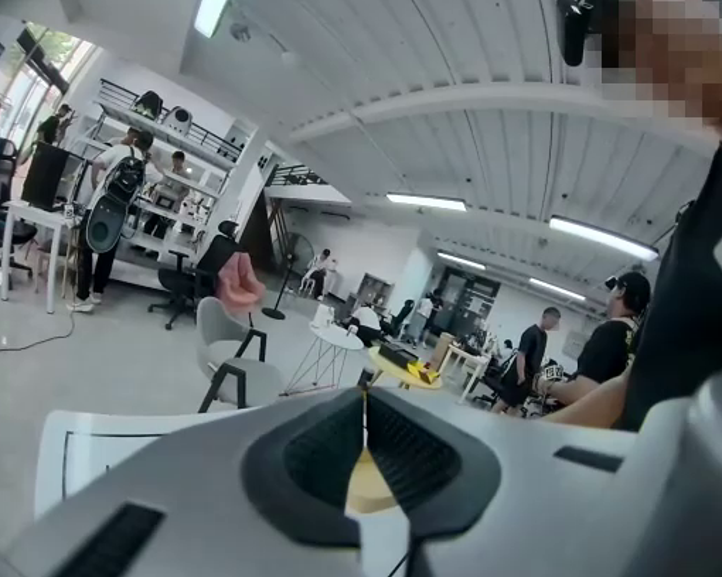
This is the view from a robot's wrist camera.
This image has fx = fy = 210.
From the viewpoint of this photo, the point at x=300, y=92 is 1.90 meters away.
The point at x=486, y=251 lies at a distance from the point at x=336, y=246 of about 3.66 meters.
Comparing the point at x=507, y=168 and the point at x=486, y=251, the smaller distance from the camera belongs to the point at x=507, y=168.
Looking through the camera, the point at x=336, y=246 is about 5.34 meters away.
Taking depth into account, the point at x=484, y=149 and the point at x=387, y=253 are 3.18 meters apart.
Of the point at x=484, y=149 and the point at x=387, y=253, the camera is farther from the point at x=387, y=253.
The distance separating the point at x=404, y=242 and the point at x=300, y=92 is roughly 3.48 meters.
